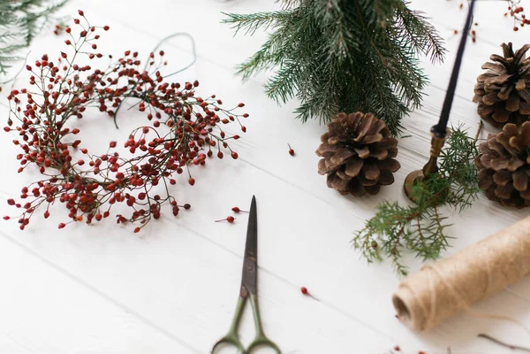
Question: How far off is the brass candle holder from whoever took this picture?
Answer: approximately 0.684 metres

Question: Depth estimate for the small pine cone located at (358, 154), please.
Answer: approximately 0.676 metres

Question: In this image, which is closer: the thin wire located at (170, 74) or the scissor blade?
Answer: the scissor blade

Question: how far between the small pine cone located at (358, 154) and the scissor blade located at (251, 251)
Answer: approximately 0.115 metres

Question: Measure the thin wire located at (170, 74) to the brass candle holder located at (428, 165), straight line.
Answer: approximately 0.263 metres

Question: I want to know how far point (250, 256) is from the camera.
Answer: approximately 0.675 metres

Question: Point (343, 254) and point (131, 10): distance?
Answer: approximately 0.351 metres

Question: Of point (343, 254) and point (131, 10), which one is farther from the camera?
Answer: point (131, 10)

